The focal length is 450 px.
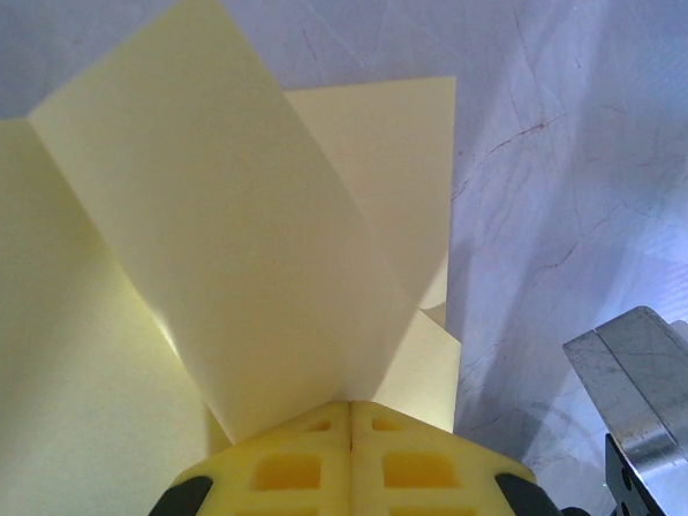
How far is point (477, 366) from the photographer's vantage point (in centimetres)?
12.9

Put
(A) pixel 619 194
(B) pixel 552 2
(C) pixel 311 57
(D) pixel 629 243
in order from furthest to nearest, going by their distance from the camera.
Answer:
1. (D) pixel 629 243
2. (A) pixel 619 194
3. (B) pixel 552 2
4. (C) pixel 311 57

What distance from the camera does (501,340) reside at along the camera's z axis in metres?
0.14

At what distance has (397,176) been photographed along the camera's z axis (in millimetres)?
86

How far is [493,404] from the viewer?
0.14 metres

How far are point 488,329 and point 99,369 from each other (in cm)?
10.0

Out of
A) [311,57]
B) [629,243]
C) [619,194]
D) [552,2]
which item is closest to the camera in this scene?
[311,57]

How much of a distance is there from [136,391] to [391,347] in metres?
0.05

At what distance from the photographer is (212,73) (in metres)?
0.06

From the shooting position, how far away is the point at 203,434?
0.235 ft

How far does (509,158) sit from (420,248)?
3.7 cm

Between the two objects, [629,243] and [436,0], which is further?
[629,243]

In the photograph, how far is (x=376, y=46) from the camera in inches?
2.96

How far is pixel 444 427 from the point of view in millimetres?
124

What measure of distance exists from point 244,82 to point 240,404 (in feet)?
0.16

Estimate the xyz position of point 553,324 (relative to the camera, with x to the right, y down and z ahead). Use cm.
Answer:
(7.5, 2.4, 16.1)

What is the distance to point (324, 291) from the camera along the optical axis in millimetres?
81

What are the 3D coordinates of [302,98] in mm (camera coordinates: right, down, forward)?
(-6, -24, 68)

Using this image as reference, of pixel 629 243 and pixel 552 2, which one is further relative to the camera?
pixel 629 243

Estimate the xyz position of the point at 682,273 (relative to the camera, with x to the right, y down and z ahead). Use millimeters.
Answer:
(223, 10, 294)

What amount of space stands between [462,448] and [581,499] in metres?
0.24

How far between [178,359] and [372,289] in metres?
0.04
